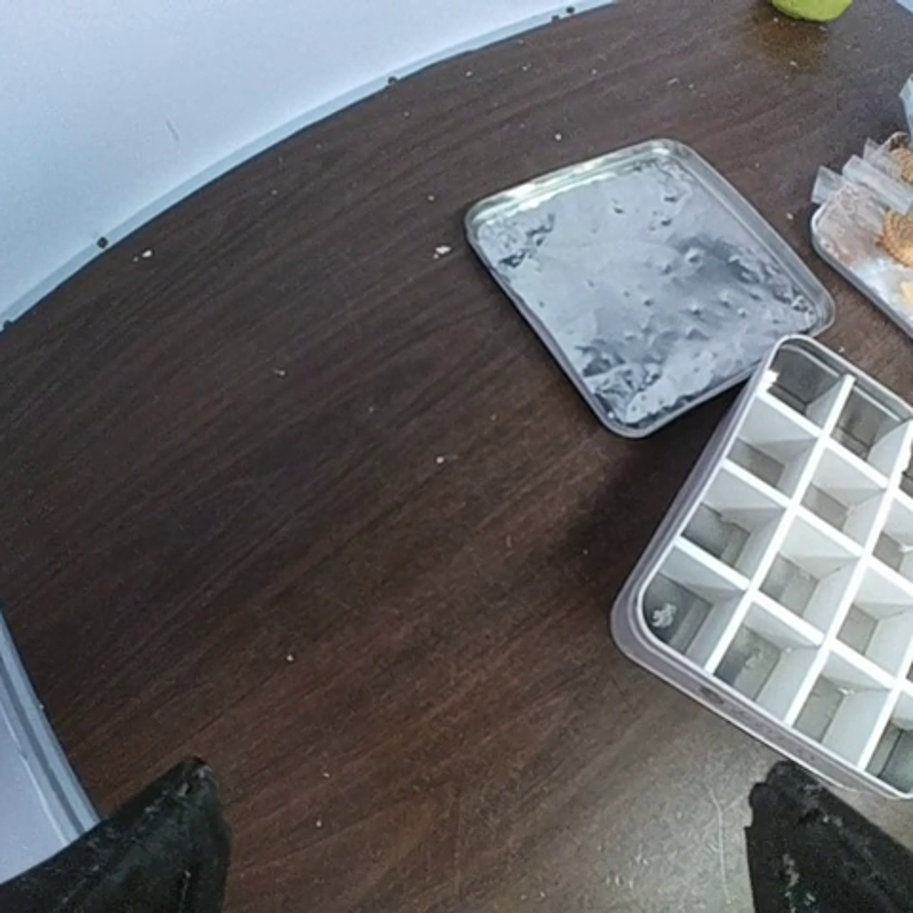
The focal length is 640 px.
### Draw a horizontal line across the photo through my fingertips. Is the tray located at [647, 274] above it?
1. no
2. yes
2

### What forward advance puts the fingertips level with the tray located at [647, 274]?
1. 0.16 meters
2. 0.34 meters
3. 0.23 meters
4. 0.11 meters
2

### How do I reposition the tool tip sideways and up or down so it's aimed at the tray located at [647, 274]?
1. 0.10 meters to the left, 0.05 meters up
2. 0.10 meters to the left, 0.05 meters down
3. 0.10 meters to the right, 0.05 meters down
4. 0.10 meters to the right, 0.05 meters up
4

